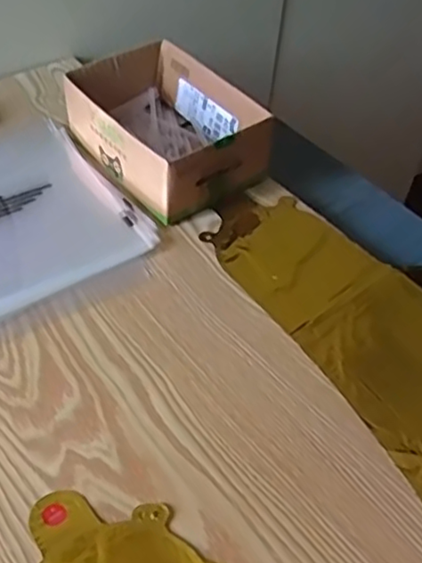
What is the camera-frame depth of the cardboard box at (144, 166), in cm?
61.9
